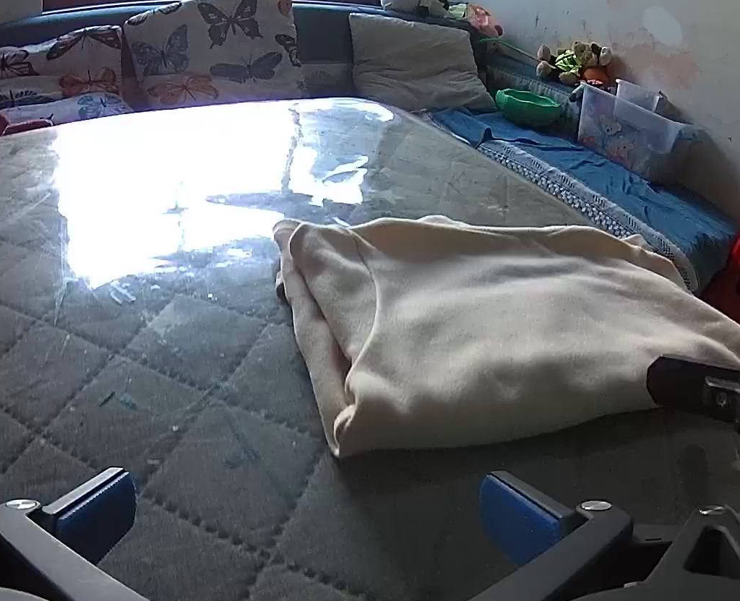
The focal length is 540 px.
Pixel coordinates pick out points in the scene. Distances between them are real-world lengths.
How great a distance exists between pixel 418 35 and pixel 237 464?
221.1cm

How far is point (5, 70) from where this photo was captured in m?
1.287

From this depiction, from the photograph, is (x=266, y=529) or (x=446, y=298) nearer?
(x=266, y=529)

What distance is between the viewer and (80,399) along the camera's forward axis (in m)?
0.196

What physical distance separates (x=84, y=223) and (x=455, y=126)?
171.3cm

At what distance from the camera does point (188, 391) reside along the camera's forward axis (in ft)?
0.695

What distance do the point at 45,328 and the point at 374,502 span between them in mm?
177

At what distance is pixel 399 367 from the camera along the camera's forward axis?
210mm

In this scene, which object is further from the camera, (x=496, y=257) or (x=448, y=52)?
(x=448, y=52)

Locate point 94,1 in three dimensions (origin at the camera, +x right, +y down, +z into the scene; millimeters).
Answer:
(-1089, -1280, 1761)

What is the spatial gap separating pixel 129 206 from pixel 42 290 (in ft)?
0.357

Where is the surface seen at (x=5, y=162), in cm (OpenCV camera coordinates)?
(-32.7, -13.6, 39.7)

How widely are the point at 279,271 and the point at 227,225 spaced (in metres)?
0.063

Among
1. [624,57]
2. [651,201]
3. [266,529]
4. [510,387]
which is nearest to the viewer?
[266,529]

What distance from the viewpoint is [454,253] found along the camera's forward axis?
0.307 metres

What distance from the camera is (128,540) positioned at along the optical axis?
0.494ft

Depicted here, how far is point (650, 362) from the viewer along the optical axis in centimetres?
24.0

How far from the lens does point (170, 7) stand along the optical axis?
153.1 cm

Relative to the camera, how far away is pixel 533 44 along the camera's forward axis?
2304 mm

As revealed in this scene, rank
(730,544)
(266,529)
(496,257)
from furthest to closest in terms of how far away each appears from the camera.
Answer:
(496,257) → (266,529) → (730,544)

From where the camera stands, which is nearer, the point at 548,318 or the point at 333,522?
the point at 333,522

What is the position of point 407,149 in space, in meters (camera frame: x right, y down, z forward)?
(0.039, -0.149, 0.519)

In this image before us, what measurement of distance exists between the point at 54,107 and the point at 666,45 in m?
2.202
